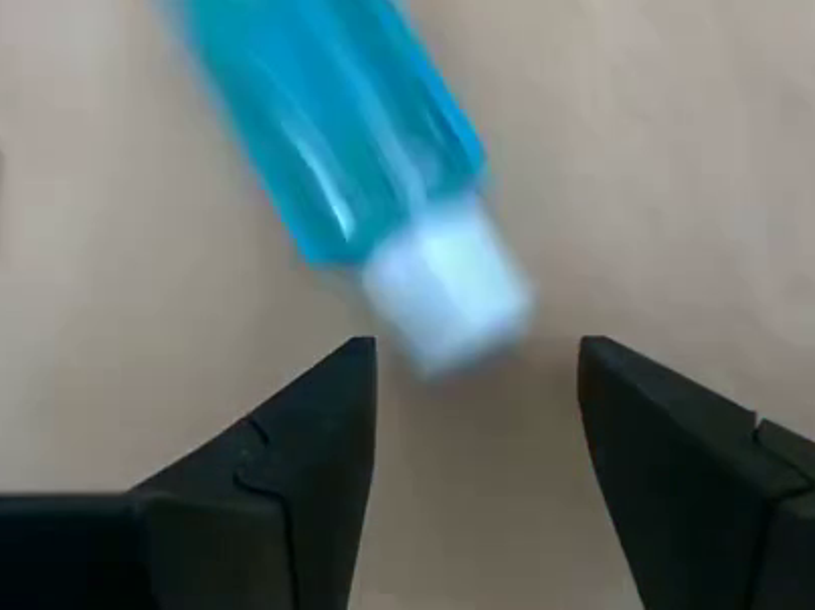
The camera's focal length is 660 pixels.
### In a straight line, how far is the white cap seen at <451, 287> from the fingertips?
0.015 m

